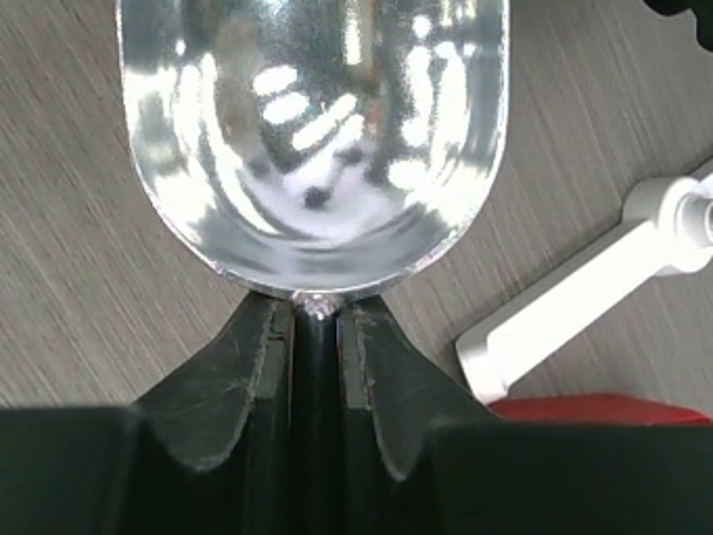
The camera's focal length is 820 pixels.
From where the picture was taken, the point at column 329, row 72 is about 12 cm away.
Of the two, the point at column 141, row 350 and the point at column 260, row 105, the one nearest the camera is the point at column 260, row 105.
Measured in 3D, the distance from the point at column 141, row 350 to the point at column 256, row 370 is 24 cm.
